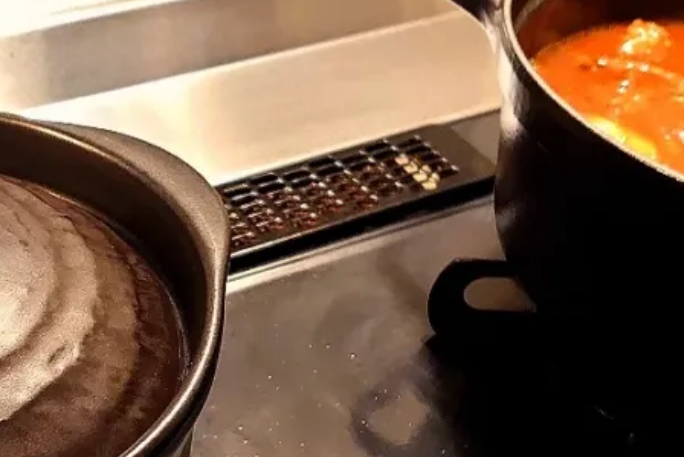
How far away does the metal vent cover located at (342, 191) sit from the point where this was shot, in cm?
Looks like 75.4 cm.
